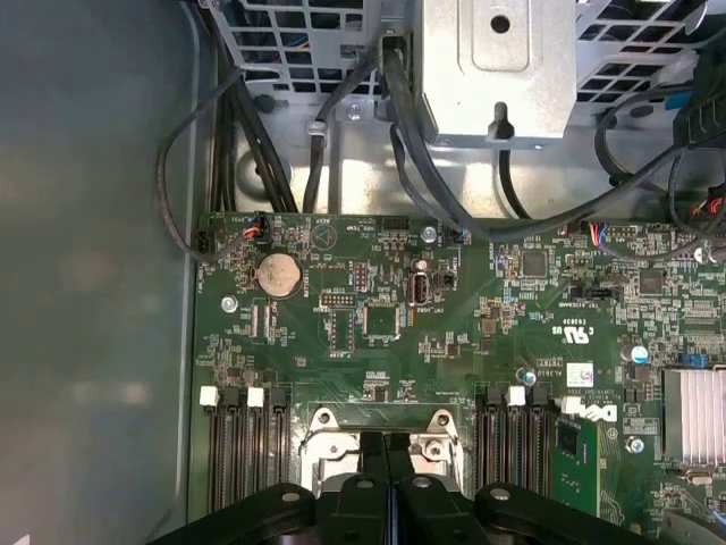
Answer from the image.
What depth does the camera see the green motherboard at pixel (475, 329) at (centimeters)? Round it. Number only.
22
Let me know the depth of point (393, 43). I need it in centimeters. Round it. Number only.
16
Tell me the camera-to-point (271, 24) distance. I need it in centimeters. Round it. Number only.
17
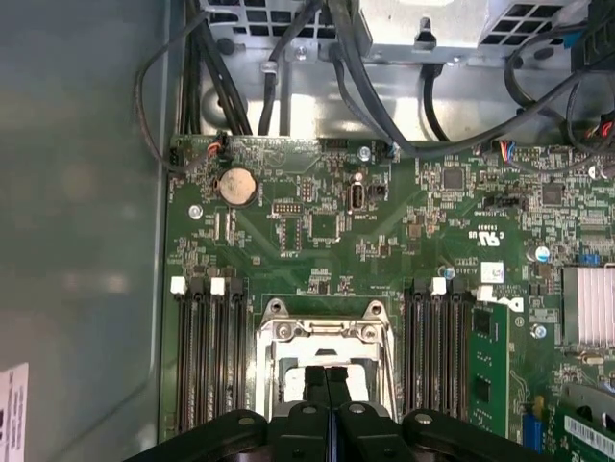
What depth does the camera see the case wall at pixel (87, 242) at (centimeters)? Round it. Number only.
14
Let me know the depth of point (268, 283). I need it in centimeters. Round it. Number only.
21
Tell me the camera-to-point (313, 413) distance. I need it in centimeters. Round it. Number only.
11
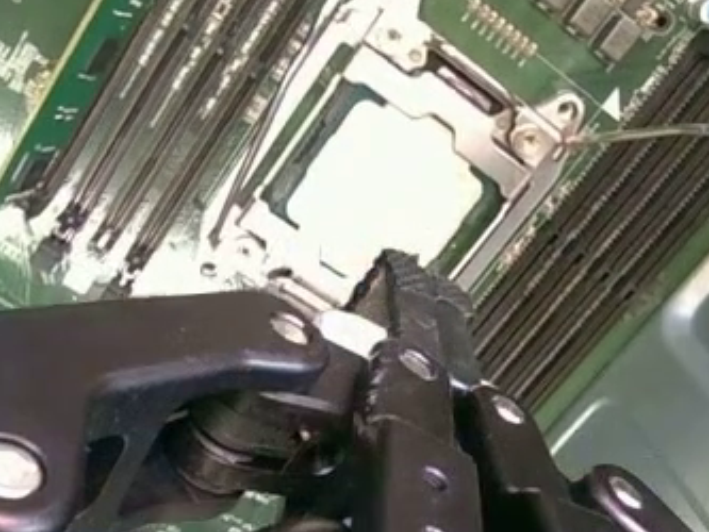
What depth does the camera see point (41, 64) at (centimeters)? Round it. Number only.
22
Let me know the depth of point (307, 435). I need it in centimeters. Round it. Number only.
11
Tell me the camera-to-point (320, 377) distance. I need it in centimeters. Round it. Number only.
11
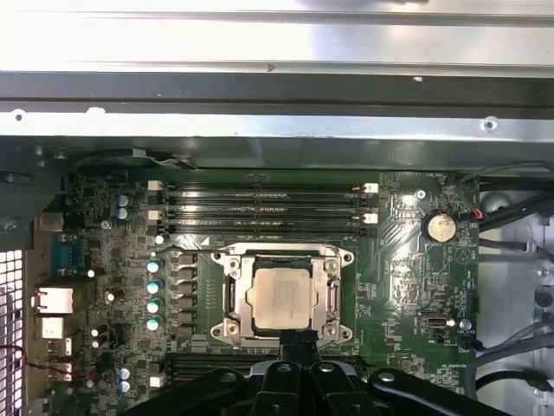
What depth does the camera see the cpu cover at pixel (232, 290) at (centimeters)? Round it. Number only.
24
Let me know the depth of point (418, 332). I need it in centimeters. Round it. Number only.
25
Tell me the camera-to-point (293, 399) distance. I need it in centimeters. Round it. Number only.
9
